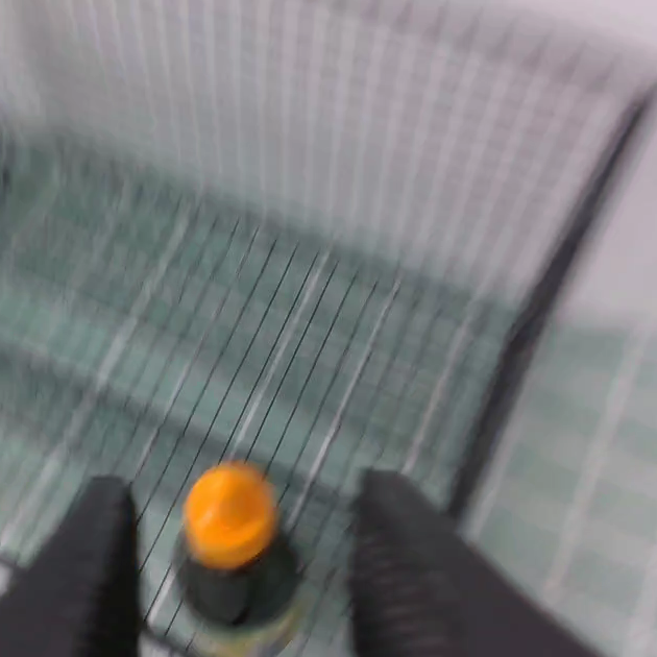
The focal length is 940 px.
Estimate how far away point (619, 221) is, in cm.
49.9
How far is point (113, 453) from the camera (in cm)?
56.0
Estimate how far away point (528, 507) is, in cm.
53.4
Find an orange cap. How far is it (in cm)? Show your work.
Location: (232, 504)
Edge pixels: (230, 463), (230, 568)
Span in the image = 568 - 463 = 105 px
Real span ≈ 4.0 cm
Distance from the camera = focal length × real span / span in the image = 940 × 4.0 / 105 = 35.8 cm
